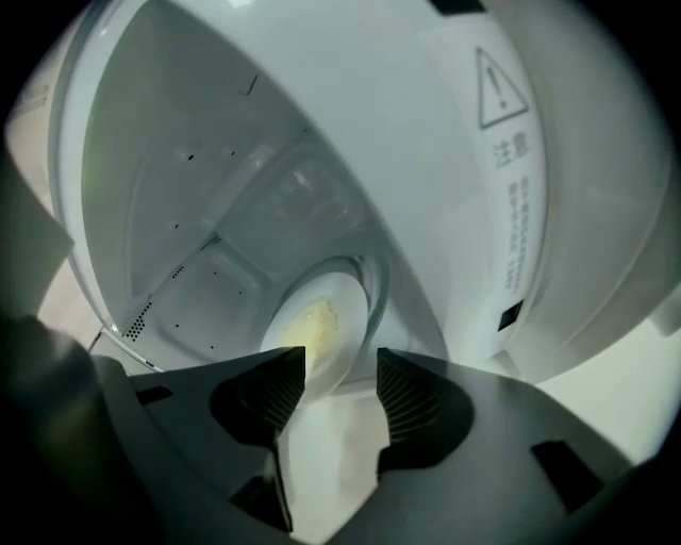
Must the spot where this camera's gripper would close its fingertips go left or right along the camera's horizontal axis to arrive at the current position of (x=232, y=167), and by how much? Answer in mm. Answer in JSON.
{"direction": "left", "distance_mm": 129}

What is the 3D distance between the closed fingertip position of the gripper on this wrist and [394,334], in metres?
0.05

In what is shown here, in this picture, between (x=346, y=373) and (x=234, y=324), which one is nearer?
(x=346, y=373)

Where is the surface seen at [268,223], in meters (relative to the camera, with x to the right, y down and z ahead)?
(-0.142, -0.095, 0.296)

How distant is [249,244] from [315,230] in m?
0.15

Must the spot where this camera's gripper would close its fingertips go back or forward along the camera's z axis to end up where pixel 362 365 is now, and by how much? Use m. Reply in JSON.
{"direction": "forward", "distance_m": 0.020}

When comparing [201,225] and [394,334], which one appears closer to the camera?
[394,334]

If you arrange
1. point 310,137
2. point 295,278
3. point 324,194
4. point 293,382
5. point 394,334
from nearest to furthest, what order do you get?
1. point 293,382
2. point 394,334
3. point 310,137
4. point 324,194
5. point 295,278

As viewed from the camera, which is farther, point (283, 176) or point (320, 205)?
point (320, 205)

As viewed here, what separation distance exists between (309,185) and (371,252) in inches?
6.28

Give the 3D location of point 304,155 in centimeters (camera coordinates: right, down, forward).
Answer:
(-5.5, -17.9, 21.6)

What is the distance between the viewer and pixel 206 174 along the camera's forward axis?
13.2 cm

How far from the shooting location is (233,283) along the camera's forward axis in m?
0.31

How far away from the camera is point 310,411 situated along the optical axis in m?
0.16

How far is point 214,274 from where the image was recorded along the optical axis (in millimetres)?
275

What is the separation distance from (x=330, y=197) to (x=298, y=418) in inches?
13.18

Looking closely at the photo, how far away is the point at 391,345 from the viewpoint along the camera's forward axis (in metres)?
0.12

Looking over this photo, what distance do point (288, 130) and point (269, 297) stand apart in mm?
302

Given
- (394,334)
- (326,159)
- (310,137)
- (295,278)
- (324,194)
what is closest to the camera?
(394,334)

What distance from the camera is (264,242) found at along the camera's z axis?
12.73 inches

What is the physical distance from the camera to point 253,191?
0.801 ft

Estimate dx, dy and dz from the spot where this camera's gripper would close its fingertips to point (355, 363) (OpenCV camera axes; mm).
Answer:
(21, 28, 23)

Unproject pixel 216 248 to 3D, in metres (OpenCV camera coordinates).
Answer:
(-0.259, -0.047, 0.286)

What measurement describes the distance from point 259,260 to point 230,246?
0.07m

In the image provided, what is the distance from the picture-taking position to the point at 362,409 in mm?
132

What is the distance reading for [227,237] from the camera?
306 millimetres

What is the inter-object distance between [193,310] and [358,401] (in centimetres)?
28.1
